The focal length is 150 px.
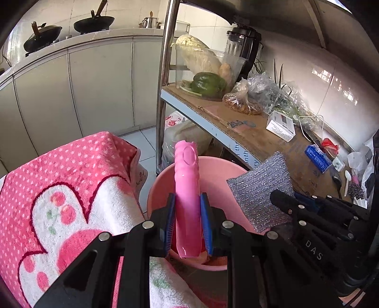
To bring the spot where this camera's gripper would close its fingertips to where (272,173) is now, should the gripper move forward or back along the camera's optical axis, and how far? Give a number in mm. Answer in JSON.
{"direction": "forward", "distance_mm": 20}

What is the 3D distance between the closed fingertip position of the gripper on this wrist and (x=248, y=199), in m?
0.088

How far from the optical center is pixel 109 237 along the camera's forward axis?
65 mm

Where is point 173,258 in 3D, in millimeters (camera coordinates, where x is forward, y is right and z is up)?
(167, -20, -133)

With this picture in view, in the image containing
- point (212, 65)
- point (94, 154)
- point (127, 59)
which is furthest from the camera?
point (127, 59)

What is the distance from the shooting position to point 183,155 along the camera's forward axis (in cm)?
13.8

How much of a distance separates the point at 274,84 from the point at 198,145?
0.351m

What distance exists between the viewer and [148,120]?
107.7cm

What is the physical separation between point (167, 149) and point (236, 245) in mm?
520

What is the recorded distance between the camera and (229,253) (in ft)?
0.211

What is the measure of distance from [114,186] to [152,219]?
0.123 meters

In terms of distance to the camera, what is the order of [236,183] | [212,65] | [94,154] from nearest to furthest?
[236,183], [94,154], [212,65]

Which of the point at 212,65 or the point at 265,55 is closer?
the point at 212,65

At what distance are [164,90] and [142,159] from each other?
54.9cm

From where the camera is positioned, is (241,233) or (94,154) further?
(94,154)

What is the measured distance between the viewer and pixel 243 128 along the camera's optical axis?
30.2 centimetres

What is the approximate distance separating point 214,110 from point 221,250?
0.340 metres

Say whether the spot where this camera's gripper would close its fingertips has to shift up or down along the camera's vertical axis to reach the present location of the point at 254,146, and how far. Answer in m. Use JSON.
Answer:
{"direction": "up", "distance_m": 0.063}

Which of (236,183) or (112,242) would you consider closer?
(112,242)

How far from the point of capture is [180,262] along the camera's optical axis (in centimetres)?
16.4

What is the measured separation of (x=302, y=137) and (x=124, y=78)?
94.7 centimetres

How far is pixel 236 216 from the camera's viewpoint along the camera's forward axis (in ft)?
1.118

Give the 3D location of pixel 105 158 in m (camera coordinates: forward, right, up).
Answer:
(0.218, -0.140, 0.003)

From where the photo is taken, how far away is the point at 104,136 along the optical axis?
255 mm

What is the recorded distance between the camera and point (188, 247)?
0.101 meters

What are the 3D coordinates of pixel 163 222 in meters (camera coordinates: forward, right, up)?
(0.084, -0.015, -0.038)

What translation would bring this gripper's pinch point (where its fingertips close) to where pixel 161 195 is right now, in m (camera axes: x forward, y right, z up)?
(0.134, -0.050, -0.030)
